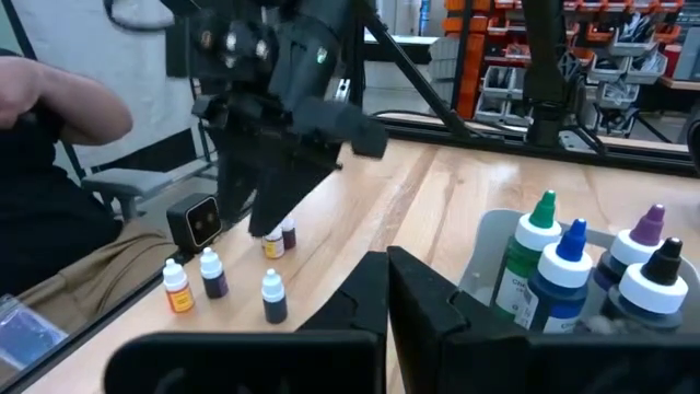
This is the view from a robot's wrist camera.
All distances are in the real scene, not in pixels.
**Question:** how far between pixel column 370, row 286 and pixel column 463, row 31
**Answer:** about 254.9 centimeters

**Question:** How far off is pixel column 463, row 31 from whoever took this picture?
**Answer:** about 226.8 centimeters

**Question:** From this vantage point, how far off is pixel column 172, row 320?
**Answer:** about 29.5 centimeters

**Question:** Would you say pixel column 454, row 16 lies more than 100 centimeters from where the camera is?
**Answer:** yes

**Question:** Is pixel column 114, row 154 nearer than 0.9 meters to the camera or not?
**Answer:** no

